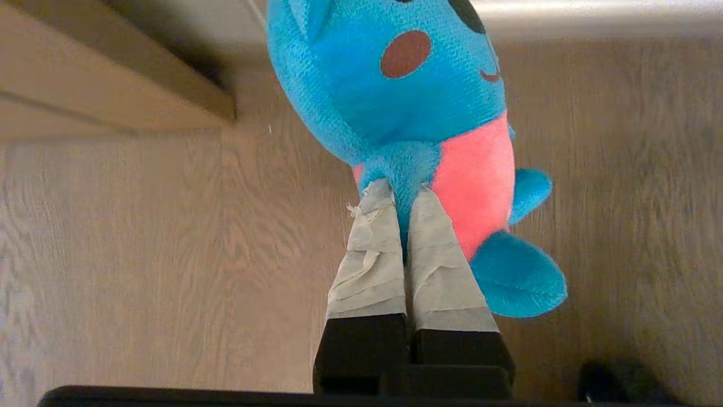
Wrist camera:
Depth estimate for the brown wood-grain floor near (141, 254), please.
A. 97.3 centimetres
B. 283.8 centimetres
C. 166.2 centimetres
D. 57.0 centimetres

D

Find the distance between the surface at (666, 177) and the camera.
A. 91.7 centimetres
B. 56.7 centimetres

B

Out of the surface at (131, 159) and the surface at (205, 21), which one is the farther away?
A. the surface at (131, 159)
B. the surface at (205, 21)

A

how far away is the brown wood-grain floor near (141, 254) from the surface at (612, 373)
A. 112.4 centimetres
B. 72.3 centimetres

B

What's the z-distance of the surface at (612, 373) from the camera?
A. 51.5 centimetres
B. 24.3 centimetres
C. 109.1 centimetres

A

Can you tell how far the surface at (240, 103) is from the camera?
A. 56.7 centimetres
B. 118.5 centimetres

A

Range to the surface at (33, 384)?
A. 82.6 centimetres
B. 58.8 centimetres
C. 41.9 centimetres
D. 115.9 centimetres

B

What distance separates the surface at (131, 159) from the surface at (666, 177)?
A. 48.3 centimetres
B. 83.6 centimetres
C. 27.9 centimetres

B

